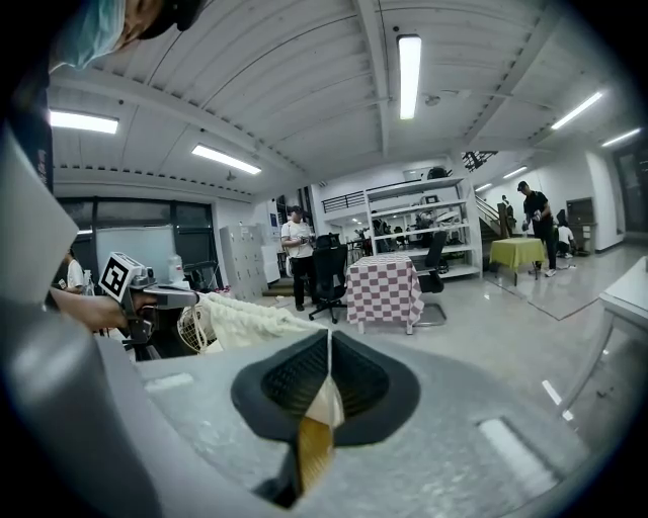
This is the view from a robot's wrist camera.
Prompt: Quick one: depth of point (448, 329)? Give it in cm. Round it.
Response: Roughly 124 cm from the viewpoint.

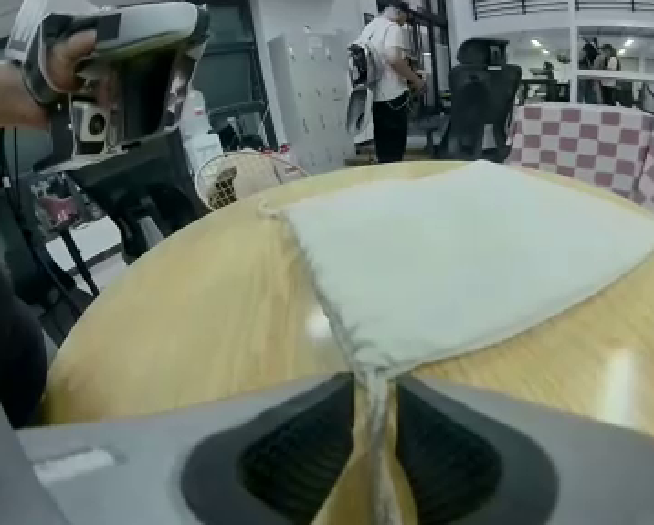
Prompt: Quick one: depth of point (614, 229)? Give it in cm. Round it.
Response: Roughly 17 cm from the viewpoint.

